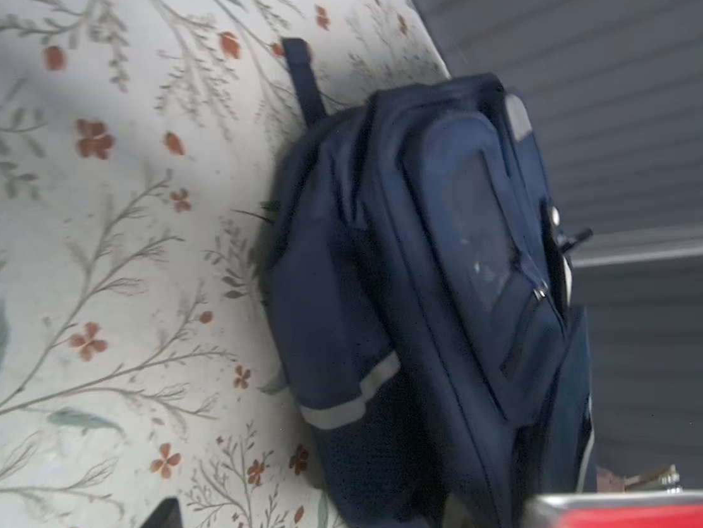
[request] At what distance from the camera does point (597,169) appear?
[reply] That's 72.0 cm.
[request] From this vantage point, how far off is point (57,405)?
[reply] 14.9 cm.
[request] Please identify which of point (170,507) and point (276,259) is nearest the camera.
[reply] Looks like point (170,507).
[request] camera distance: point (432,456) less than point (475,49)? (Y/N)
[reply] Y
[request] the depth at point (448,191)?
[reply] Point (448,191) sits about 24.0 cm away.
